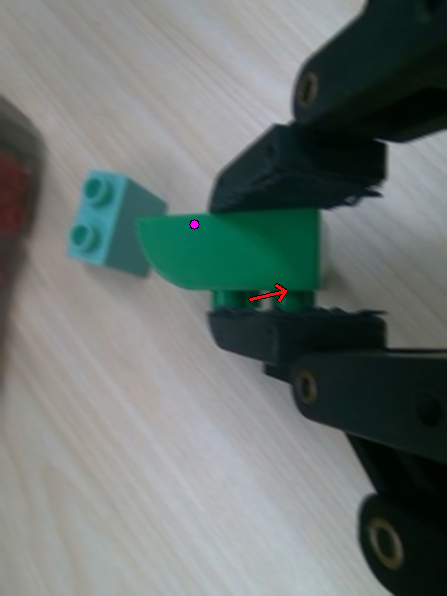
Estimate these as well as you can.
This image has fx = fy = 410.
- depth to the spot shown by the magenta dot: 10 cm.
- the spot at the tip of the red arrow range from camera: 9 cm.
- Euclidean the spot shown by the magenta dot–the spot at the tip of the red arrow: 3 cm.
